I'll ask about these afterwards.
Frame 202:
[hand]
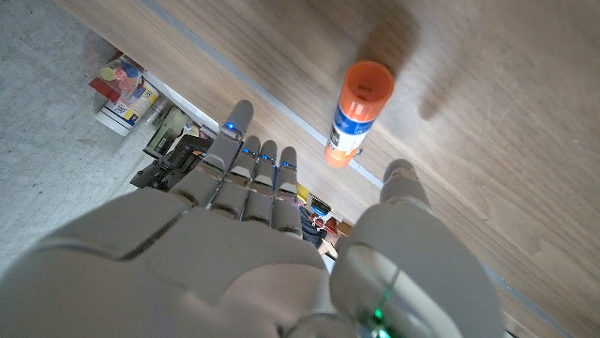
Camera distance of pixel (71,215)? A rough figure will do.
100 cm
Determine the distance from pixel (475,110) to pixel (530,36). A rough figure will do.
4 cm
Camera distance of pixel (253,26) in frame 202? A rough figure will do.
15 cm
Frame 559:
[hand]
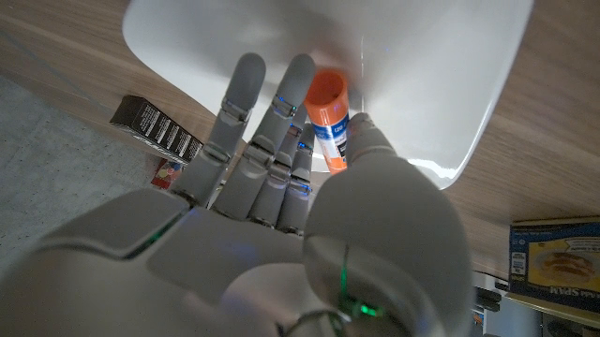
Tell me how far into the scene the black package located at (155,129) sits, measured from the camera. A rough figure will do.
30 cm
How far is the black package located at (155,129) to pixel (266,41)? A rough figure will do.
26 cm
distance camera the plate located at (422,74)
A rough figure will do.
10 cm
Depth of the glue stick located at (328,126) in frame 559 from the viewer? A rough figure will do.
12 cm
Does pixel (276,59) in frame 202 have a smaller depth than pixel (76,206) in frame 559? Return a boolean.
true
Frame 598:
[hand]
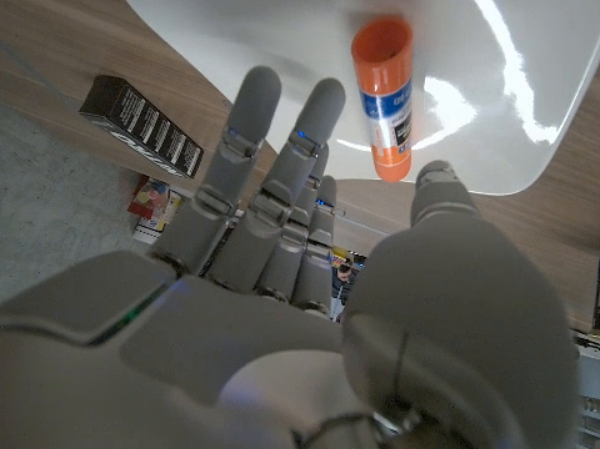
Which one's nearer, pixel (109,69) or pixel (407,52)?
pixel (407,52)
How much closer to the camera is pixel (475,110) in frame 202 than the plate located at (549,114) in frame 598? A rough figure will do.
2 cm
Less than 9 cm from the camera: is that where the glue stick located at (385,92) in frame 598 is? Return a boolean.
false
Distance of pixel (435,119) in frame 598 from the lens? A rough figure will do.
16 cm
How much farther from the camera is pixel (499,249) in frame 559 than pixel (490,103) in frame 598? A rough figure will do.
25 cm
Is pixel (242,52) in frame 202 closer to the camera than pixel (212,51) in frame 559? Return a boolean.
false
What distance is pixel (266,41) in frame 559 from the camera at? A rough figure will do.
12 cm
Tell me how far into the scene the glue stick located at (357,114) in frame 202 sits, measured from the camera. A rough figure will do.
12 cm
